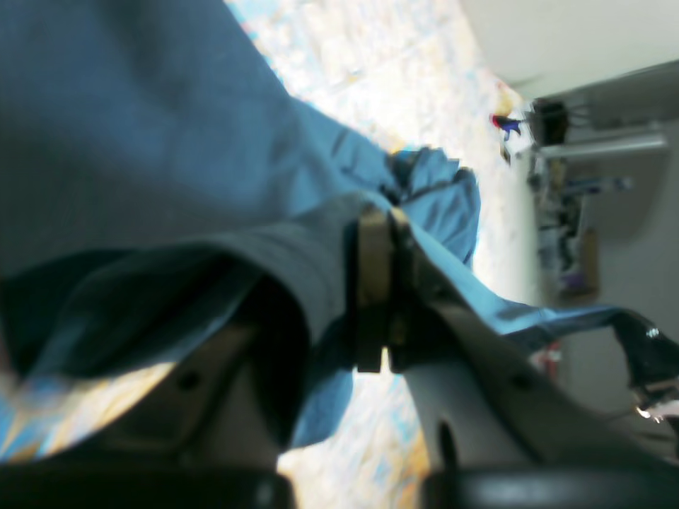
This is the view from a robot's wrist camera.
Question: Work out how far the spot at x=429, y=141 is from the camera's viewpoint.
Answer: around 545mm

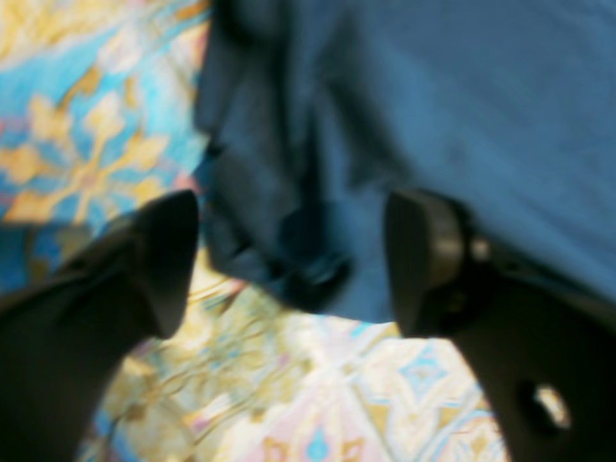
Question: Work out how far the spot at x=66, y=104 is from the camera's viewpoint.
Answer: around 125mm

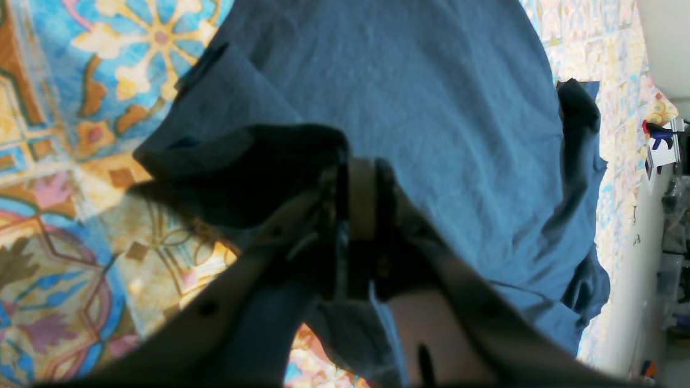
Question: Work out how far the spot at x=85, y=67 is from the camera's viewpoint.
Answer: around 135mm

